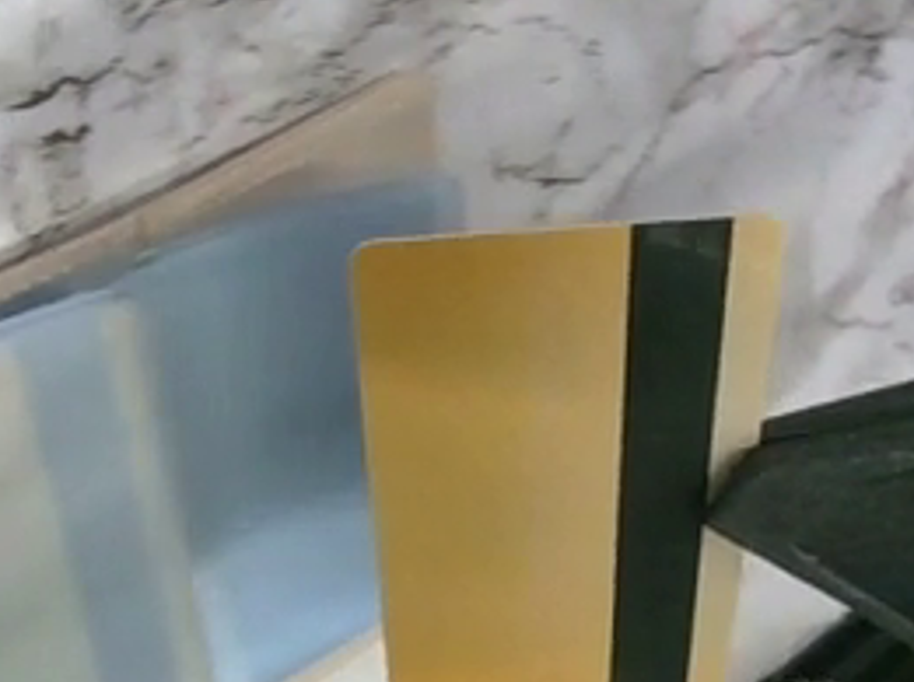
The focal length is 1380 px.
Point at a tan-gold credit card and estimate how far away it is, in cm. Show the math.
Position in the image: (562, 379)
Edges: (371, 483), (735, 456)
Apparent size = √((735 - 371)² + (483 - 456)²) = 365 px
Real size ≈ 5.0 cm
Distance = focal length · real size / apparent size = 1380 · 5.0 / 365 = 18.9 cm
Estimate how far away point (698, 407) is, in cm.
18.4
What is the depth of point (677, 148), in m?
0.282
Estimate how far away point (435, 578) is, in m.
0.201
